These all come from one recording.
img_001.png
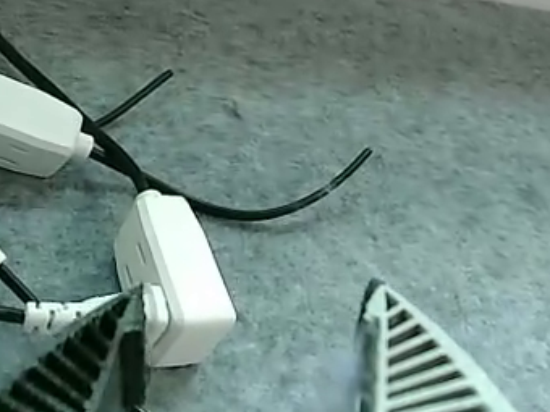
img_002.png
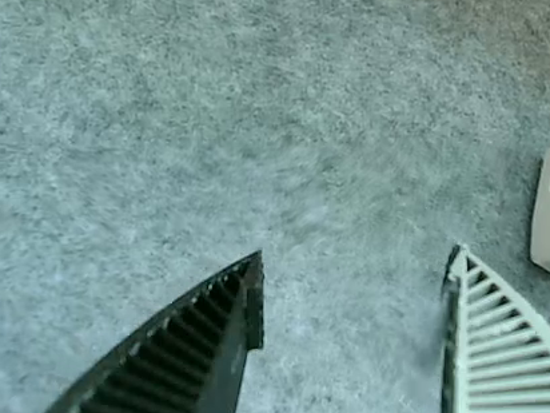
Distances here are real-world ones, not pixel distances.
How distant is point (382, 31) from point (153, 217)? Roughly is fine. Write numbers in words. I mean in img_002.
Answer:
five inches
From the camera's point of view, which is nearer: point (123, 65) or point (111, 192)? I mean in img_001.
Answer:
point (111, 192)
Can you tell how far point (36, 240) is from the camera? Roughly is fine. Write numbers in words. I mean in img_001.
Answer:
twelve inches
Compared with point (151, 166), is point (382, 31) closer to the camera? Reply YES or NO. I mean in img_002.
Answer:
NO
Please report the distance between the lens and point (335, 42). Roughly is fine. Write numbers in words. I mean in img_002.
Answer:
nine inches
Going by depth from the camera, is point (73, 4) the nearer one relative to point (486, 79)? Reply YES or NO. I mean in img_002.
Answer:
YES
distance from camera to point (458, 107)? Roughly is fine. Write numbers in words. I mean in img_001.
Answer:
twenty-one inches
